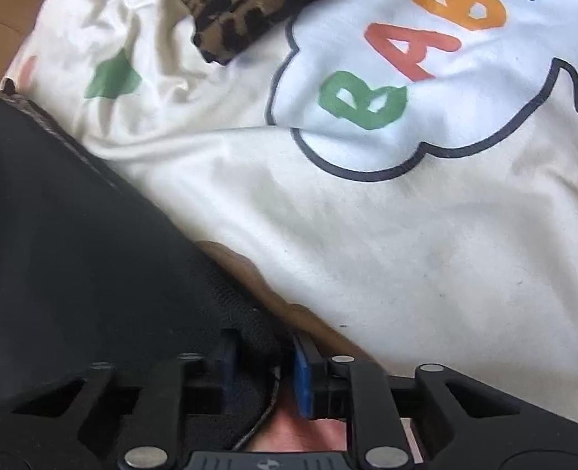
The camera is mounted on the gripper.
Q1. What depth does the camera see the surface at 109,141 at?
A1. Roughly 24.6 centimetres

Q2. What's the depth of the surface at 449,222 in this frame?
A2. Roughly 13.7 centimetres

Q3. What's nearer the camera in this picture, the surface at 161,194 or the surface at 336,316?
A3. The surface at 336,316

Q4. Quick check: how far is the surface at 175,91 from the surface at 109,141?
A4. Roughly 6.0 centimetres

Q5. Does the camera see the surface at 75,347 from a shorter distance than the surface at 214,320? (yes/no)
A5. No

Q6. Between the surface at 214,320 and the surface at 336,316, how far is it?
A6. Roughly 4.8 centimetres

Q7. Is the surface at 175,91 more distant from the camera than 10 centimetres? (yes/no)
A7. Yes

